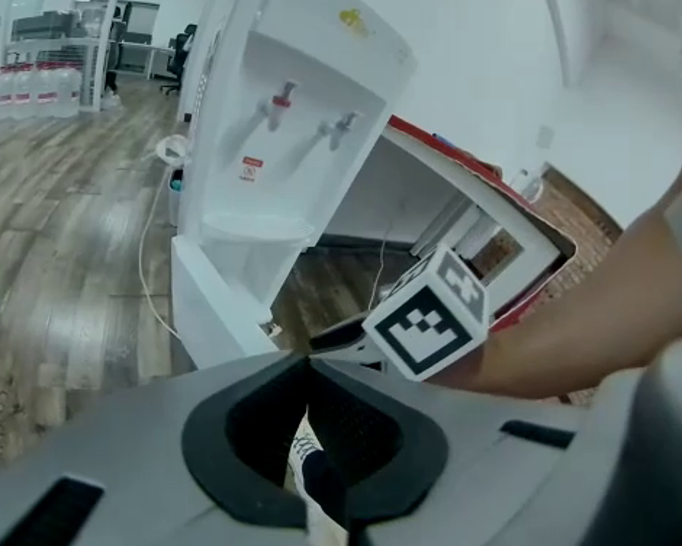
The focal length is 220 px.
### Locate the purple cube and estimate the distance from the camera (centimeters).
Not in the image.

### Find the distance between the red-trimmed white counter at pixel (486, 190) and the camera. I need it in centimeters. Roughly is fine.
Approximately 44 centimeters.

